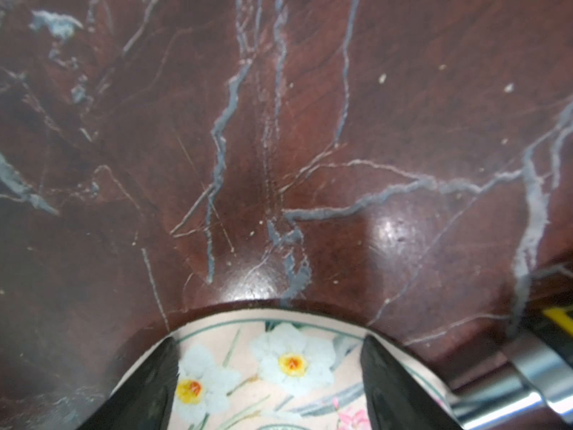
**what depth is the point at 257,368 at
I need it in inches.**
4.0 in.

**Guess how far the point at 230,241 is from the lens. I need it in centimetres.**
8.8 cm.

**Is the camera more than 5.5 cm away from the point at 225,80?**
Yes.

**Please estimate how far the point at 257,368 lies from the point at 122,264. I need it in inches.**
2.7 in.

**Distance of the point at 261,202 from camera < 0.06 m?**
No.

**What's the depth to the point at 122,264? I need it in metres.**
0.091 m.

